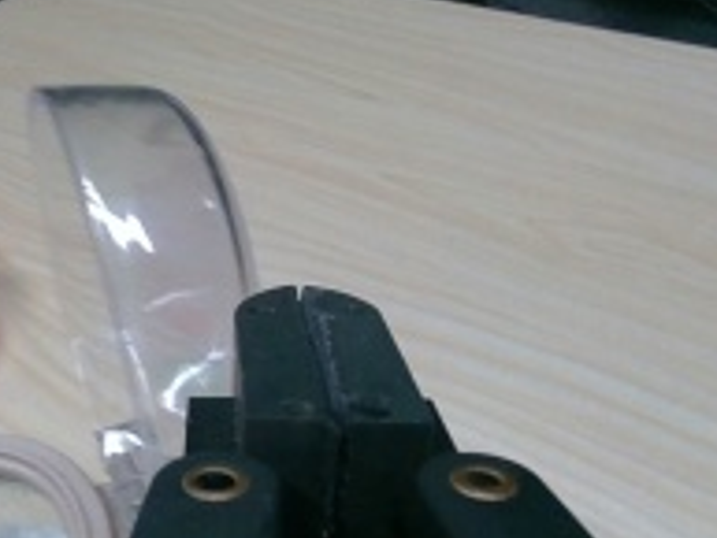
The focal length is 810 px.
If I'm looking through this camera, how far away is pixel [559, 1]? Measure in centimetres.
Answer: 172.0 cm
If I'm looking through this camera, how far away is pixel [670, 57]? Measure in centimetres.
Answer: 45.5 cm
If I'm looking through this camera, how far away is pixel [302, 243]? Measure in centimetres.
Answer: 36.5 cm
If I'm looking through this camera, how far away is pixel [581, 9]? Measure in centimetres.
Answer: 169.0 cm
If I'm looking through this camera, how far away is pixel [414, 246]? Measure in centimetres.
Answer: 36.0 cm
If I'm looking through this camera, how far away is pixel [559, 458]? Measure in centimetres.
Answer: 27.9 cm
